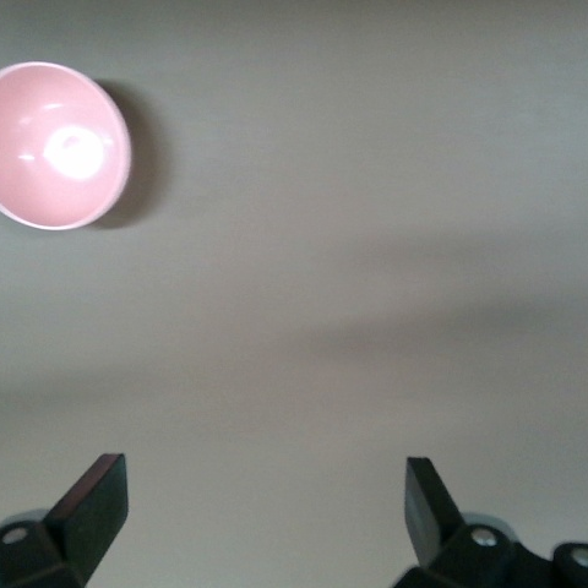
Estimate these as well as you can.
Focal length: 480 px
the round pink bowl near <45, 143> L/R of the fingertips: left
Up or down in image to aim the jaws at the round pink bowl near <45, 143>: up
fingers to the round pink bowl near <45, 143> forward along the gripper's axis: 294 mm
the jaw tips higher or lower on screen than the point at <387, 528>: higher
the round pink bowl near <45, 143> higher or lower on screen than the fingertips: higher
